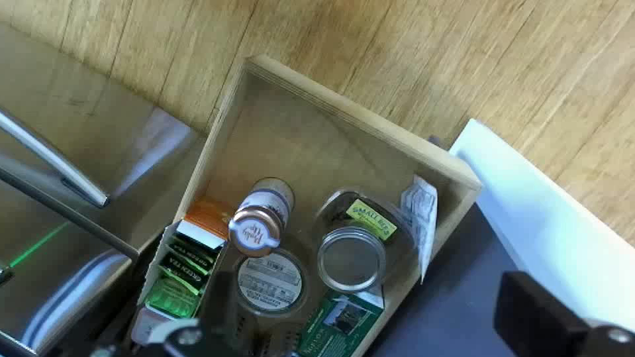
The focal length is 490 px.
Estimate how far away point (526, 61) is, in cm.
107.2
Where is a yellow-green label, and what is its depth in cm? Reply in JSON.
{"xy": [362, 212], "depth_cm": 64.2}
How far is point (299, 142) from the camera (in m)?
0.68
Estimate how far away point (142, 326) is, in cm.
69.3
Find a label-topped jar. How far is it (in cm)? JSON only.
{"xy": [261, 216], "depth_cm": 58.8}
